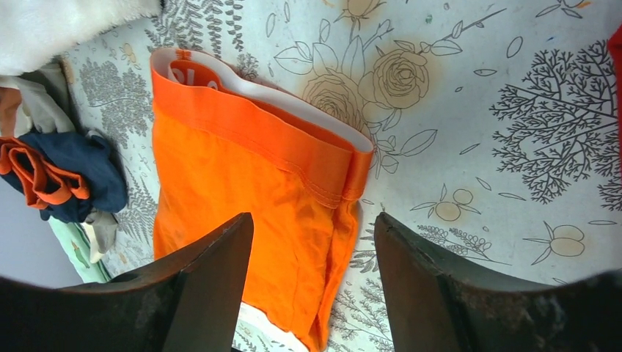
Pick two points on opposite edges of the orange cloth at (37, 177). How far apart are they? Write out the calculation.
Real size: about 5.1 cm
Edge pixels: (25, 199), (47, 162)
Size in the image = sqrt((47 - 25)^2 + (199 - 162)^2) = 43 px
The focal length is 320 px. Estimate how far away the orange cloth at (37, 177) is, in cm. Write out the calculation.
Depth = focal length * real size / size in the image = 320 * 5.1 / 43 = 38.0 cm
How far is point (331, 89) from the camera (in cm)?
16.4
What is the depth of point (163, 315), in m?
0.064
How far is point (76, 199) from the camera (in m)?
0.385
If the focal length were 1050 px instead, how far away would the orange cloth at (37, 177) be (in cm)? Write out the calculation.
Depth = focal length * real size / size in the image = 1050 * 5.1 / 43 = 124.5 cm
